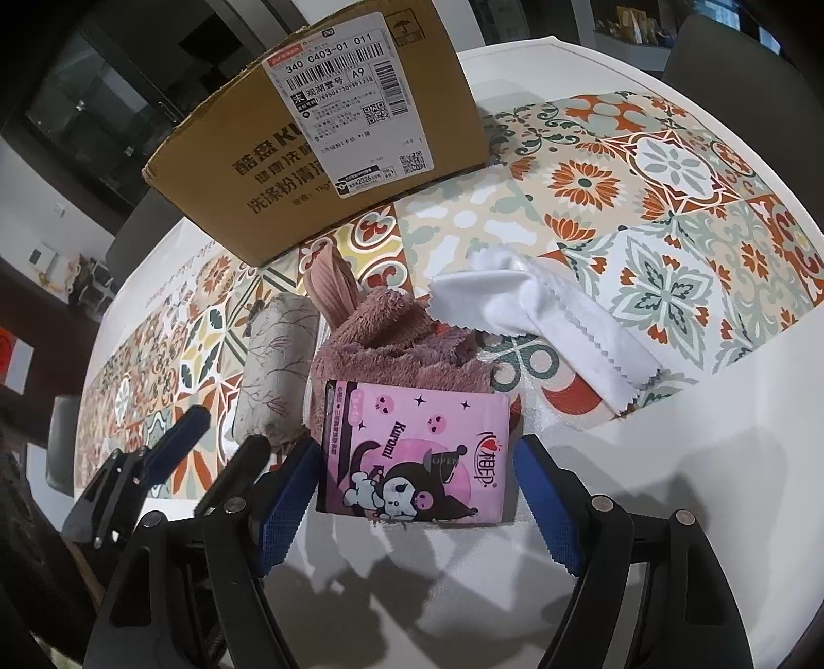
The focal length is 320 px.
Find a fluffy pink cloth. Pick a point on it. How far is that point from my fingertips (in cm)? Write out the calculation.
Where the fingertips would meet: at (419, 442), depth ≈ 12.9 cm
Fluffy pink cloth: at (396, 345), depth ≈ 14.7 cm
Forward = object depth - fingertip depth = 14.7 - 12.9 = 1.8 cm
Right of the fingertips ≈ -1.0 cm
Down from the fingertips ≈ -4.1 cm
Total distance = sqrt(forward^2 + right^2 + down^2) = sqrt(1.8^2 + (-1.0)^2 + (-4.1)^2) = 4.6 cm
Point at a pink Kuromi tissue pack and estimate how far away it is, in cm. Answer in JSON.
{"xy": [417, 457], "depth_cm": 10.8}
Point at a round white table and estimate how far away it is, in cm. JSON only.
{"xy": [669, 463], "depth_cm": 10.3}
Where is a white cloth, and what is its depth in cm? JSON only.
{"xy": [545, 314], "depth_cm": 14.1}
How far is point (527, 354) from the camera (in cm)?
14.8
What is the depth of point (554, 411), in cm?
13.3
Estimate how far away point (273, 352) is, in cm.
16.2
